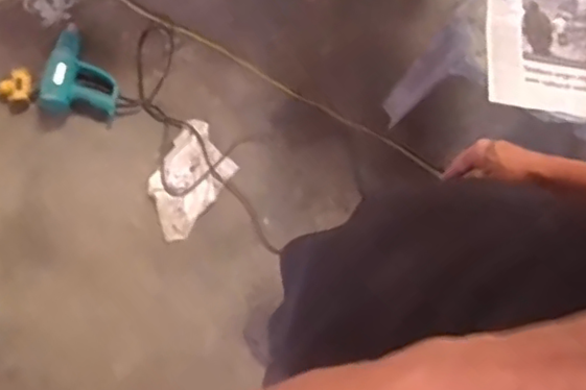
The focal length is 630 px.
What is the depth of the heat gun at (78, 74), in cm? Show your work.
Opposite edges: (68, 26), (68, 113)
Real span: about 21.8 cm
Span in pixels = 113 - 26 = 87 px
Distance = focal length * real span / span in pixels = 630 * 21.8 / 87 = 157.9 cm
